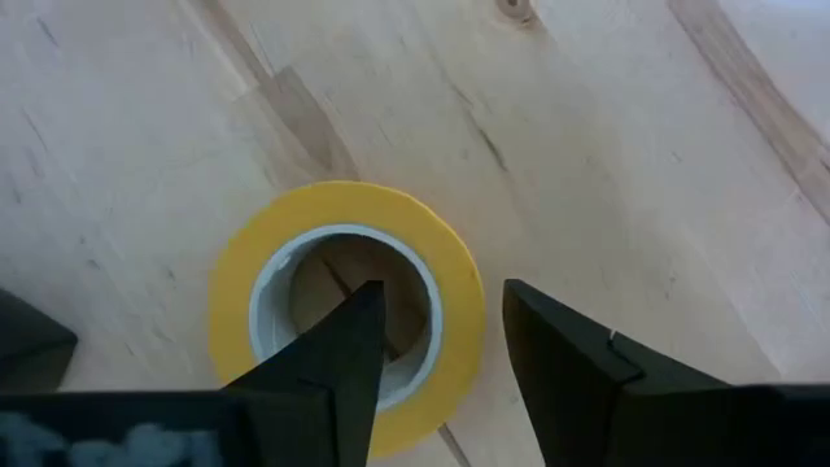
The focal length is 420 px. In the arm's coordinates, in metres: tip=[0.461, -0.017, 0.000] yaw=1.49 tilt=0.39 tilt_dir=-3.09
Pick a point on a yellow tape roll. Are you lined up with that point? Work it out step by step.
Yellow tape roll: at (454, 299)
Going straight down, the gripper lands at: (455, 306)
Gap right in the image ≈ 0.000 m
Gap up in the image ≈ 0.003 m
Image right, in the arm's axes = (cos(yaw), sin(yaw)) = (cos(1.49), sin(1.49)) = (0.081, 0.997)
Image up, in the arm's axes = (-sin(yaw), cos(yaw)) = (-0.997, 0.081)
Move = gap right × image right + gap up × image up = 0.000 × (0.081, 0.997) + 0.003 × (-0.997, 0.081) = (-0.003, 0.000) m
New position = tip + move = (0.461, -0.017) + (-0.003, 0.000) = (0.458, -0.017) m
Length of the move = √((-0.003)² + 0.000²) = 0.003 m
Lined up (within 0.02 m)? 0.003 < 0.02, so yes
